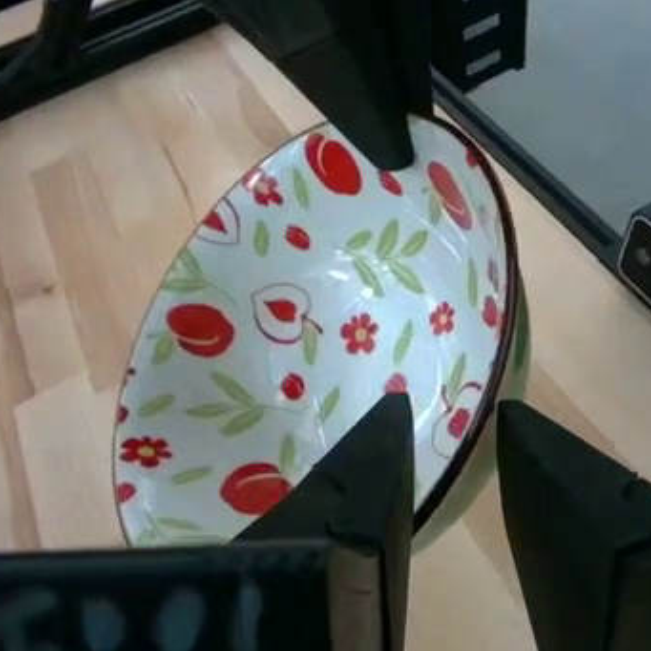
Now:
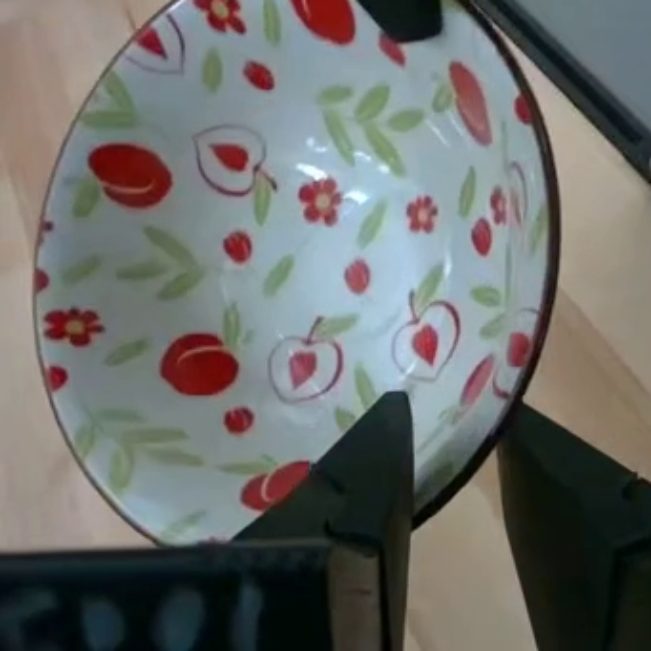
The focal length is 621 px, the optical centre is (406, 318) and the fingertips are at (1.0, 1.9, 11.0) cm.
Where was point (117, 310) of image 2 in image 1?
[184, 440]
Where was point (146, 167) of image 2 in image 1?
[213, 322]
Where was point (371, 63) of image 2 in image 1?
[379, 203]
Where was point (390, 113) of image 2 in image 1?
[402, 242]
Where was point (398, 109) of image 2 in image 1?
[407, 236]
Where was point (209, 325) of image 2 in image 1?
[266, 456]
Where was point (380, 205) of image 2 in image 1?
[408, 323]
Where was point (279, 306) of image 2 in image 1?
[329, 431]
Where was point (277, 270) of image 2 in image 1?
[327, 401]
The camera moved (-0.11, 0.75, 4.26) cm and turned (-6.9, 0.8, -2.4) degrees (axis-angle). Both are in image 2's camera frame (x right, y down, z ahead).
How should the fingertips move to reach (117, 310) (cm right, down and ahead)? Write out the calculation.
Same point in image 1: (184, 440)
Lens distortion: small
With the camera's turn undone = (184, 440) rotated by (6.9, -0.8, 2.4) degrees = (174, 355)
Parallax in x = 174 − 117 = 57 px
Pixels from centre = 174 − 406 = -232 px
Depth = (focal length × move right − pixels from centre × move ahead) ÷ parallax = (621 × (-0.11) − (-232) × 4.26) ÷ 57 = (-68.31 − (-988.32)) ÷ 57 = 920.01 ÷ 57 = 16.1 cm
Right of the camera = (x − centre x) × depth ÷ focal length = (117 − 406) × 16.1 ÷ 621 = -7.5 cm
Down from the camera = (y − centre y) × depth ÷ focal length = (310 − 318) × 16.1 ÷ 621 = -0.2 cm
From the fingertips = (right, down, depth) − fingertips = (-7.5, -0.2, 16.1) − (1.0, 1.9, 11.0) = (-8.5, -2.1, 5.1) cm
Would the fingertips close on that exact spot? no
